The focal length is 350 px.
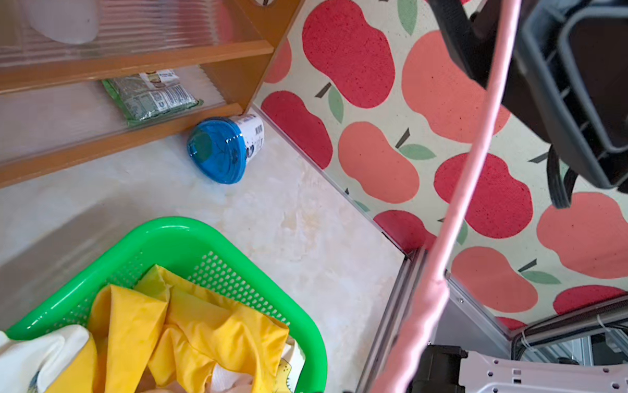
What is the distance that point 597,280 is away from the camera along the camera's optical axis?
604 mm

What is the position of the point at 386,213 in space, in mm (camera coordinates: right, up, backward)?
(158, -35, -748)

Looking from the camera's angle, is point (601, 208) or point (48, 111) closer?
point (48, 111)

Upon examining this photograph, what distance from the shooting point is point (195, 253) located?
426mm

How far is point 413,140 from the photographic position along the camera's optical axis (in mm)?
635

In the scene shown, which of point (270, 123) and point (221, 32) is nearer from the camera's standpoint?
point (221, 32)

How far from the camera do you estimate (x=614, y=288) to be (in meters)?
0.599

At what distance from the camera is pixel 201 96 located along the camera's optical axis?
2.003 ft

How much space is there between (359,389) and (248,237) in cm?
27.7

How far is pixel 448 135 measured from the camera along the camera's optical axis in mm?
601

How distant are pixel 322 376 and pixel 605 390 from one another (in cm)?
30.2

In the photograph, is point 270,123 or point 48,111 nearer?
point 48,111

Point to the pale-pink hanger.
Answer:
(430, 293)

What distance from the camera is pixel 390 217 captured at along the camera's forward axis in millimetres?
751

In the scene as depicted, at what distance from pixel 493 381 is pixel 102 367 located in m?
0.419

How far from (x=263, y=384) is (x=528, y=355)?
27.38 inches

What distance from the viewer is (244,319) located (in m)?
0.330

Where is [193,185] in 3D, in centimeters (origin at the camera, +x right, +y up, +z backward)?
(-18.4, 1.5, -54.7)
